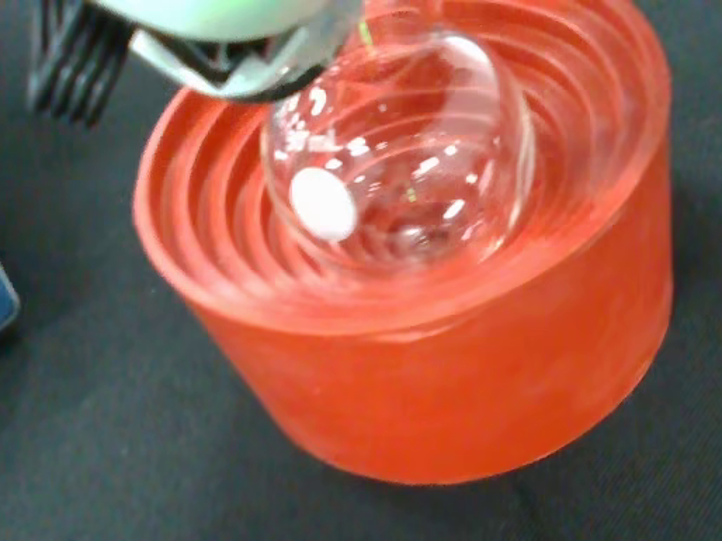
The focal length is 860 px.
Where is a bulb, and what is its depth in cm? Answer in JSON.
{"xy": [399, 160], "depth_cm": 14.4}
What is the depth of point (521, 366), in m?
0.13
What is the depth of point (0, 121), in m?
0.28
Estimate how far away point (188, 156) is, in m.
0.16
